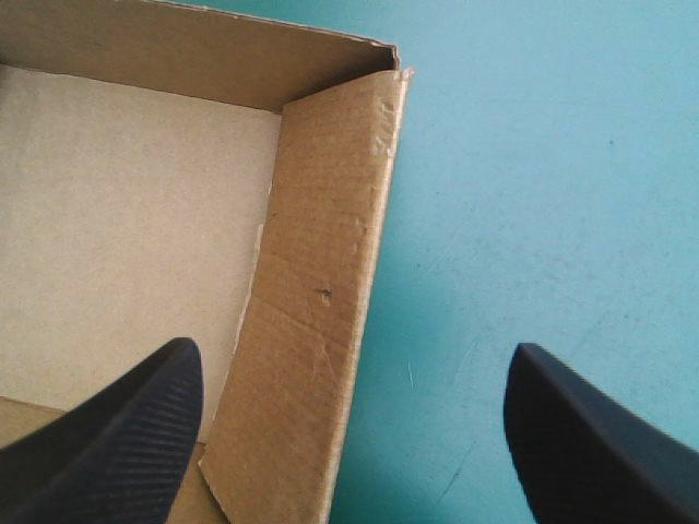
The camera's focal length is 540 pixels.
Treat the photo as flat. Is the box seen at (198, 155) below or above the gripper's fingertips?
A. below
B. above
B

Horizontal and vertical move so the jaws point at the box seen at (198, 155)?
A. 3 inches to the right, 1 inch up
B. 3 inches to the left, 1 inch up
B

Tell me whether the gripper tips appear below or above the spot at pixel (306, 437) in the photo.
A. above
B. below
A

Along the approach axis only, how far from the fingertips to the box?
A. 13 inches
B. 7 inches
B

